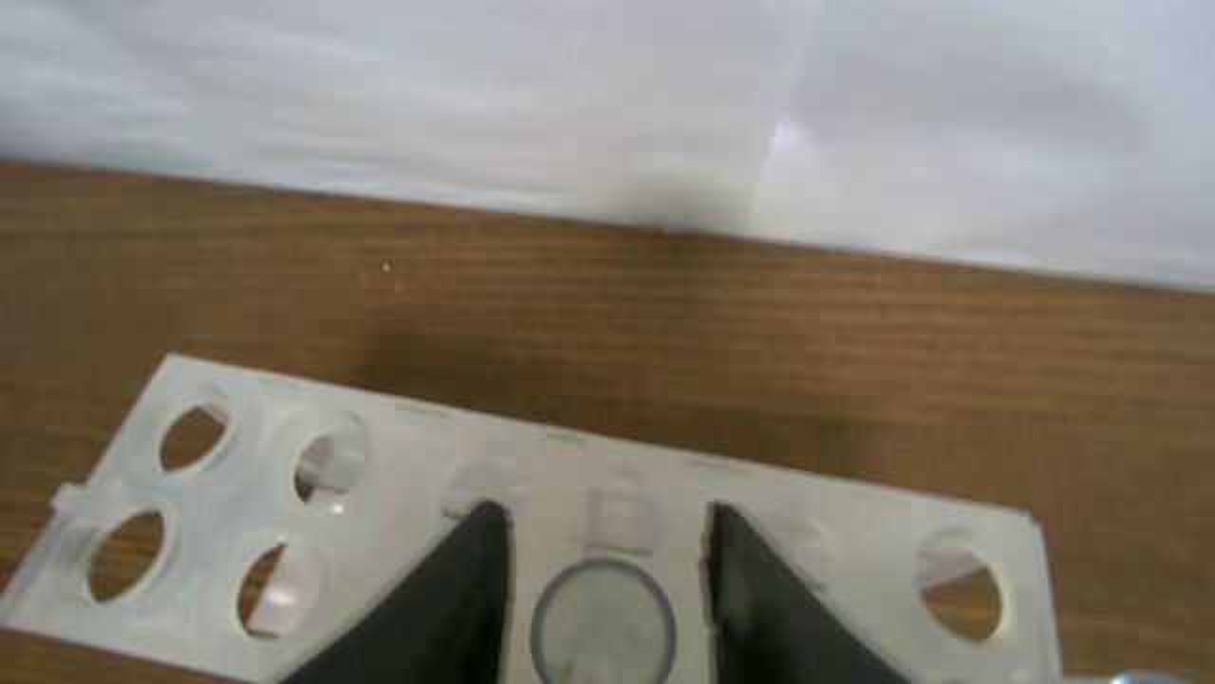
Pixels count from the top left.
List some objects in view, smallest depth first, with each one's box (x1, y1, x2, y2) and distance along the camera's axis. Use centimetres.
1. white paper sheet: [748, 0, 1215, 289]; 20.4 cm
2. white paper sheet: [0, 0, 809, 228]; 22.3 cm

